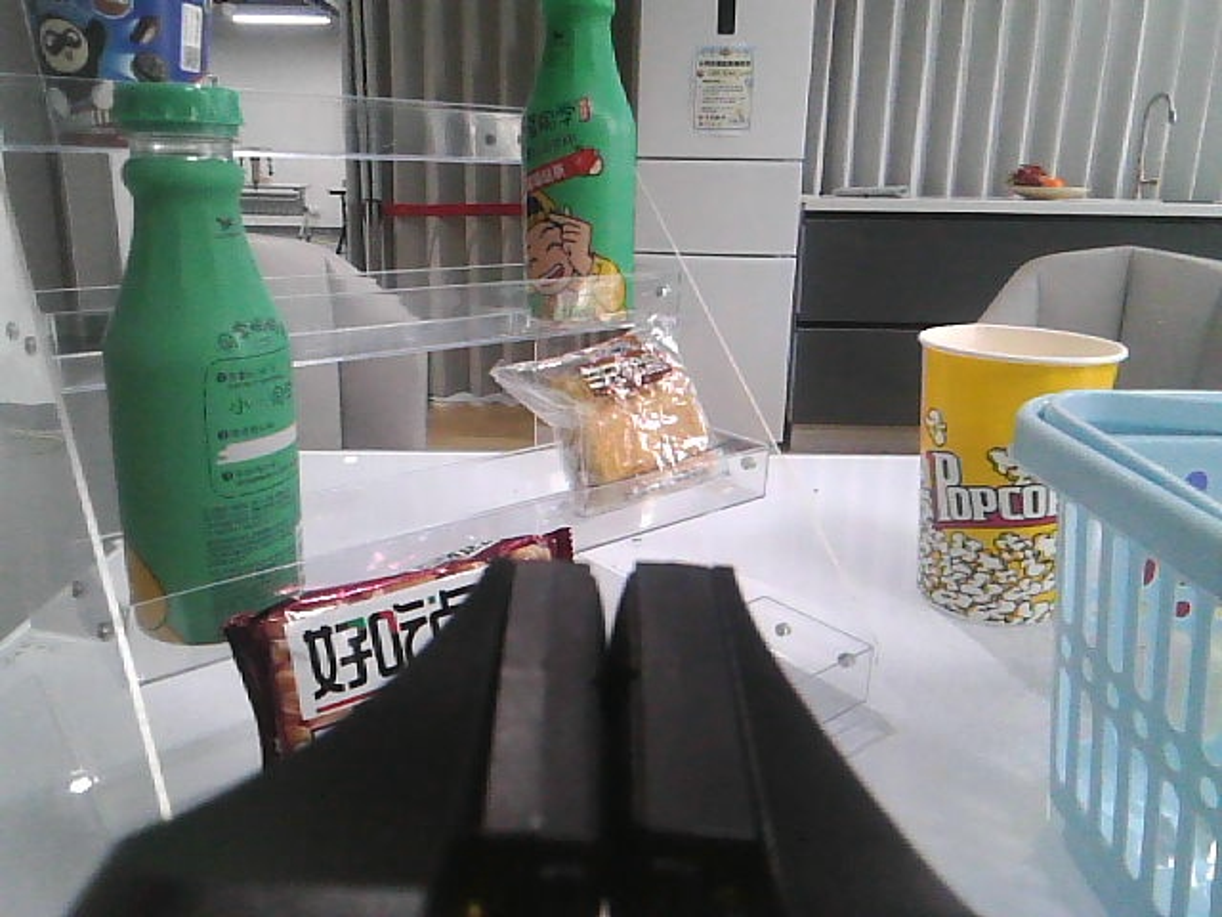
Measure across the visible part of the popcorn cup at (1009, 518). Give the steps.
Actual size ≈ 19.8 cm
Endpoints: (1002, 623), (1023, 328)
Size in the image = √((1023 - 1002)² + (623 - 328)²) = 296 px
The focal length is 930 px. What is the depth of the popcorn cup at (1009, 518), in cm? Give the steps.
Depth = focal length · actual size / size in the image = 930 · 19.8 / 296 = 62.2 cm
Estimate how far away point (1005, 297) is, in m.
1.732
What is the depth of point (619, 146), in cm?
52.8
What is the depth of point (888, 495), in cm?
84.2
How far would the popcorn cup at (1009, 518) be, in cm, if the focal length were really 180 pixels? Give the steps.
Depth = focal length · actual size / size in the image = 180 · 19.8 / 296 = 12.0 cm
